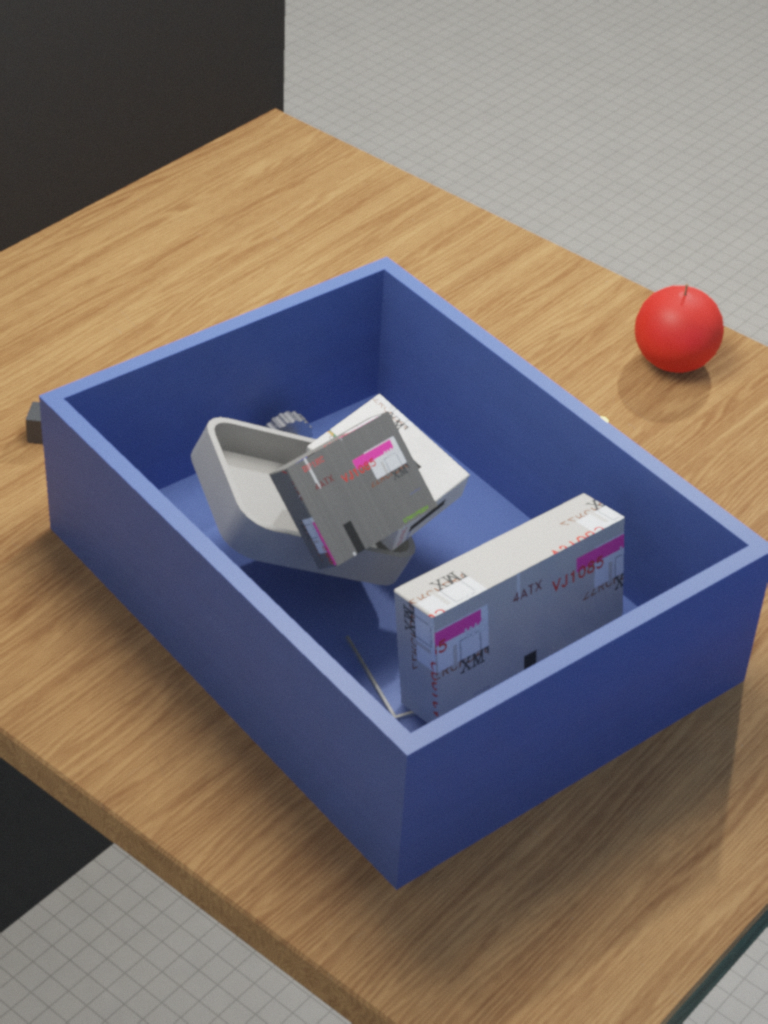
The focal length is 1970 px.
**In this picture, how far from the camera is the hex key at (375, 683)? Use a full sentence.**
Relative to the camera, the hex key at (375, 683) sits at a depth of 4.3 feet.

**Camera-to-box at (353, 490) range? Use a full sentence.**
The distance between the camera and the box at (353, 490) comes out to 4.1 feet.

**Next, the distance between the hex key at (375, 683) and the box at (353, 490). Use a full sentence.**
Going straight from the hex key at (375, 683) to the box at (353, 490) covers 0.4 feet.

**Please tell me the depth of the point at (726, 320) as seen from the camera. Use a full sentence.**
The point at (726, 320) sits 10.3 feet from the camera.

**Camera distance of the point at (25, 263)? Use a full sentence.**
The distance between the lens and the point at (25, 263) is 5.5 feet.

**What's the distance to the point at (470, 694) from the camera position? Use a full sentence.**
In this image, the depth of the point at (470, 694) is roughly 4.2 feet.

